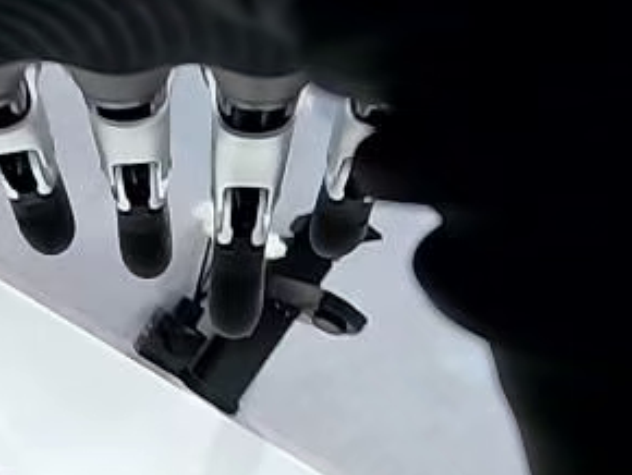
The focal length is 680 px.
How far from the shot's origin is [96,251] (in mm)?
580

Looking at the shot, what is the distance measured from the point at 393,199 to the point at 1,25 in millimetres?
51

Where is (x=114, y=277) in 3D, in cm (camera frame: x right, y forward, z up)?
(-17.8, 58.7, -3.5)

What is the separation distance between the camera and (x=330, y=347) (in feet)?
2.181

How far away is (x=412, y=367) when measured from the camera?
2.300 feet

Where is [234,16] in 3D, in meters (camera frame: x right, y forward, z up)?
(-0.009, 0.076, 0.023)

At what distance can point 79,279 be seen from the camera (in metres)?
0.575

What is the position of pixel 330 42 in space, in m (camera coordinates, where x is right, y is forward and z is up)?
(0.001, 0.066, 0.017)

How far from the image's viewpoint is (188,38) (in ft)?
0.271

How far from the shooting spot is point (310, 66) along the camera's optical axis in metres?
0.072

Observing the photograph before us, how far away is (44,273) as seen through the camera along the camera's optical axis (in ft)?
1.843

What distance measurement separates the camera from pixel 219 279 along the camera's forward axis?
16.8 centimetres

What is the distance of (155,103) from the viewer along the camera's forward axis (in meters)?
0.127
